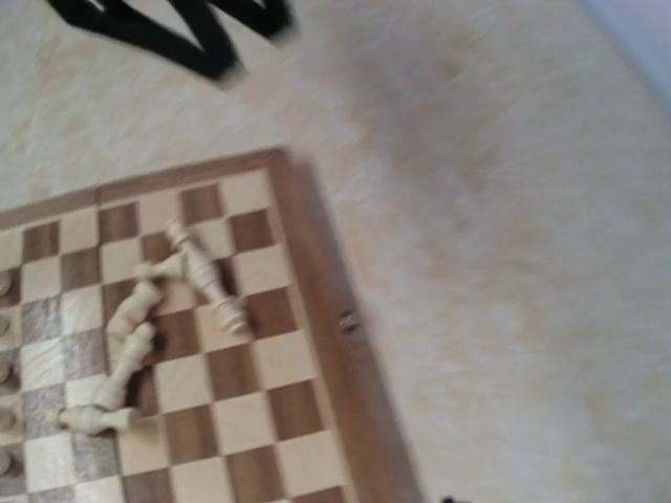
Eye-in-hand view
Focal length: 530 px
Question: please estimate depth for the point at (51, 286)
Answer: 330 mm

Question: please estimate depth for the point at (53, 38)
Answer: 507 mm

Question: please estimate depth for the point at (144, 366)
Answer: 303 mm

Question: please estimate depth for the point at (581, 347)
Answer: 333 mm

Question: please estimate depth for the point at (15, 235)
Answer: 351 mm

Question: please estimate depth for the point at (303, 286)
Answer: 331 mm

